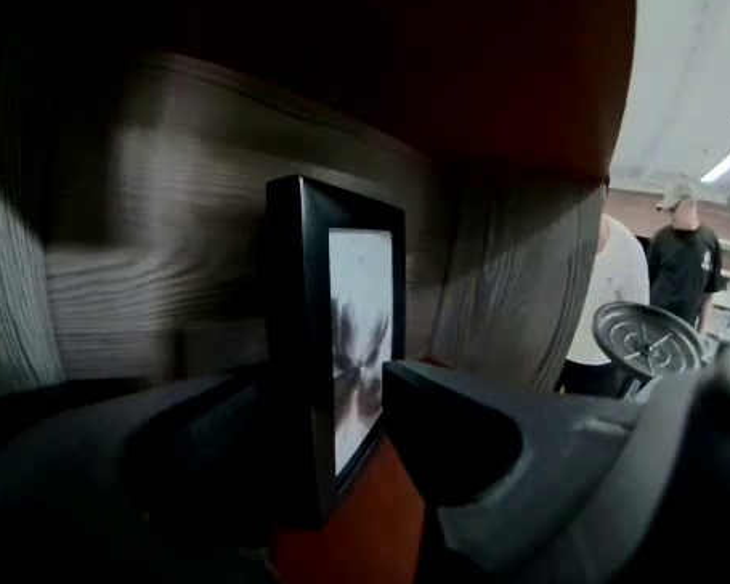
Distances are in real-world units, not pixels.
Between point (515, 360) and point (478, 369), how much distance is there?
41mm

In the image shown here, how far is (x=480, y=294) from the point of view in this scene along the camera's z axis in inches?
9.19

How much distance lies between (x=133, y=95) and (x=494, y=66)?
0.138 metres

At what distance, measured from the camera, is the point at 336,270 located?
0.085m

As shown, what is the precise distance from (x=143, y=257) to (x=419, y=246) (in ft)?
0.633

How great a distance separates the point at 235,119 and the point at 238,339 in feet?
0.361

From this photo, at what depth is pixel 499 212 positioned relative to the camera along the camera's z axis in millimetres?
208

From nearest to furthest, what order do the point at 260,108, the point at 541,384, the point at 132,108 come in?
1. the point at 132,108
2. the point at 260,108
3. the point at 541,384

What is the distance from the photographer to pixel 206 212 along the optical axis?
8.7 cm

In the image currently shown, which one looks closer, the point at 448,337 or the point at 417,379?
the point at 417,379

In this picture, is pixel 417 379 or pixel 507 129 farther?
pixel 507 129

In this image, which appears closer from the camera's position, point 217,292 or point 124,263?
point 124,263

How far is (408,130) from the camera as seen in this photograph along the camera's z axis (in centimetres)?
13.3

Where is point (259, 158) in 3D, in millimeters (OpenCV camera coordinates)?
(-49, -62, 95)

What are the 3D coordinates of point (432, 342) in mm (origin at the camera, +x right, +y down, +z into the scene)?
(77, 58, 279)

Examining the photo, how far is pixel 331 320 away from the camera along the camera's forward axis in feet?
0.278

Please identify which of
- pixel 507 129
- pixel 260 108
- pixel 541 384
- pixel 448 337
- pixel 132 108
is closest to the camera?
pixel 132 108

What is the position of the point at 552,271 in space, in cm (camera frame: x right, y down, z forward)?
(15.9, -1.1, 18.3)

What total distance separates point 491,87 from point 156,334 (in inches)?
7.15

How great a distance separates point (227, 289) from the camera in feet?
0.349

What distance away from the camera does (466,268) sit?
0.789ft

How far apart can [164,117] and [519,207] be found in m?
0.257

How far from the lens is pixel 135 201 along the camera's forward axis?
0.066 m
